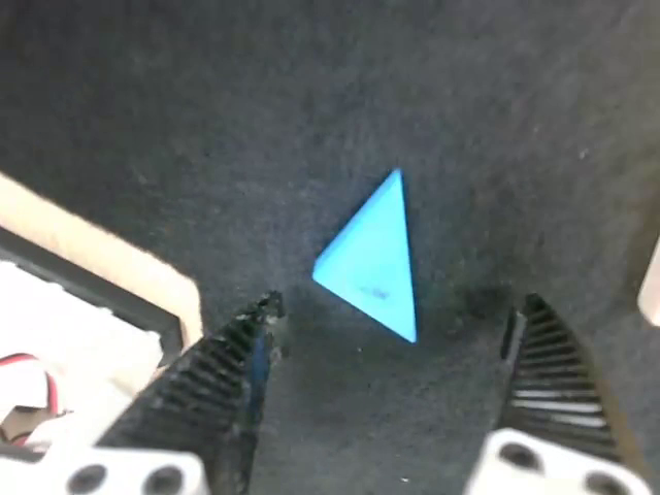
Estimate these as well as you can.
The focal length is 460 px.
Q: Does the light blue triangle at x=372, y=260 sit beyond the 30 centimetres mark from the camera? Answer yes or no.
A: No
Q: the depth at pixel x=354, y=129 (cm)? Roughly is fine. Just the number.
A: 11
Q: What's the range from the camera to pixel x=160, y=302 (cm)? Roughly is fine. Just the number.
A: 14
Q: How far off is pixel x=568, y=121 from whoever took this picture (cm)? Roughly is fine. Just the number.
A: 10
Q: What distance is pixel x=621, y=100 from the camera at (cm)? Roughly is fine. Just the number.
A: 10
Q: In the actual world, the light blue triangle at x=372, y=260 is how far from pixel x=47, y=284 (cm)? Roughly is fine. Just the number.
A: 9
